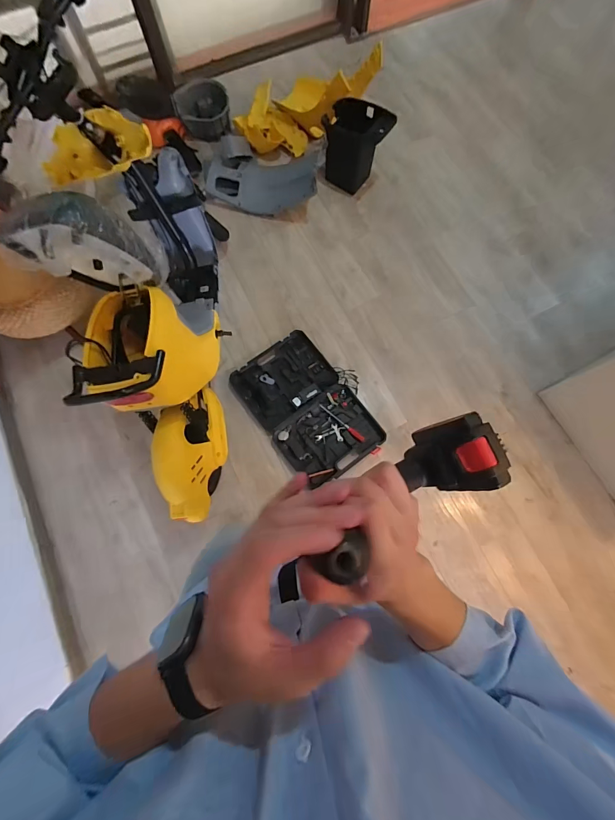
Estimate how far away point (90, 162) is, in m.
0.985
